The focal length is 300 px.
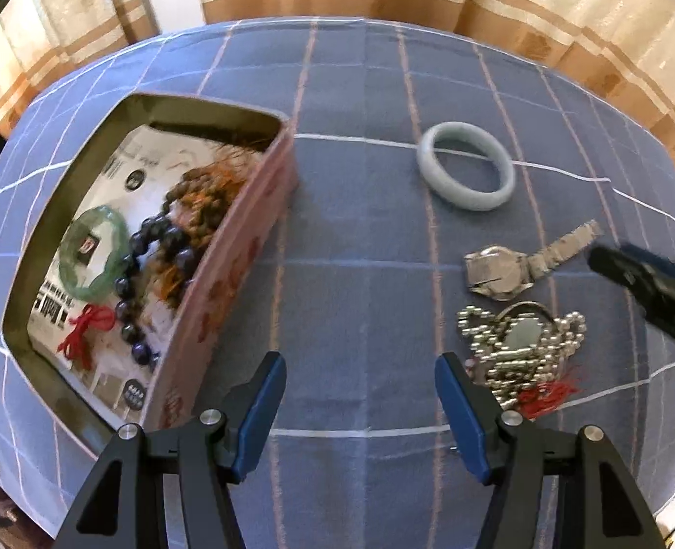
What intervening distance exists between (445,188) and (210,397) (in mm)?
183

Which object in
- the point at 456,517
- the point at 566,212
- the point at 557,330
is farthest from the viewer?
the point at 566,212

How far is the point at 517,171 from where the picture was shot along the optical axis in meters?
0.19

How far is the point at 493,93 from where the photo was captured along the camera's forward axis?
217 mm

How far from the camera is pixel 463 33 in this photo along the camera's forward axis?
0.48 metres

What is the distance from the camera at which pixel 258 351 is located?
0.492 ft

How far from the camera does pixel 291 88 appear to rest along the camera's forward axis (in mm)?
205

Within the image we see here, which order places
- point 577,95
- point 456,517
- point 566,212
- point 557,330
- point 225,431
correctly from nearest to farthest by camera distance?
point 225,431
point 456,517
point 557,330
point 566,212
point 577,95

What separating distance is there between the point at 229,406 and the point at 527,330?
0.15 meters

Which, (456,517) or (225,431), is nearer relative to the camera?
(225,431)

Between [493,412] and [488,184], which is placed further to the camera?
[488,184]

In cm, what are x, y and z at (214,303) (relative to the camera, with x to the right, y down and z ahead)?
(-5.8, 1.3, 13.2)

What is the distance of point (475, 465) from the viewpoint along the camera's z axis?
0.06 meters

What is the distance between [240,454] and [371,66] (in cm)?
28.0

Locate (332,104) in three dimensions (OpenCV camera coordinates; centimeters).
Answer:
(-0.6, -12.8, 20.1)

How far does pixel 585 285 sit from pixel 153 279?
29.4cm

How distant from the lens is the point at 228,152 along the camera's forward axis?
175 millimetres

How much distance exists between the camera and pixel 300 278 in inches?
6.40

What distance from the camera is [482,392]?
83 mm

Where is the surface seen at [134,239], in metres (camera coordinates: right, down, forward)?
(-0.120, -0.021, 0.147)

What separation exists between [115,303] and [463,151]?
0.26 metres

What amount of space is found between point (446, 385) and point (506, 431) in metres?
0.04

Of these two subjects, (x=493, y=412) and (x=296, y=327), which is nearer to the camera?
(x=493, y=412)
